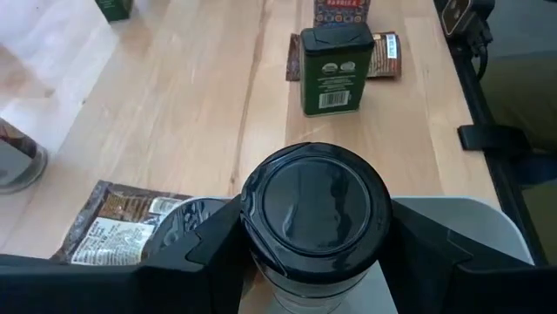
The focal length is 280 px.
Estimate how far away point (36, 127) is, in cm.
30.5
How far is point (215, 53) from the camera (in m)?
0.348
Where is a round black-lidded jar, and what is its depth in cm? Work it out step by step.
Pixel: (316, 199)
Edge pixels: (255, 259), (383, 184)
Apparent size = sqrt((383 - 255)**2 + (259 - 184)**2) = 148 px
Physical size ~ 4.3 cm
Distance = focal length * physical size / apparent size = 280 * 4.3 / 148 = 8.1 cm
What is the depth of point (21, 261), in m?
0.153
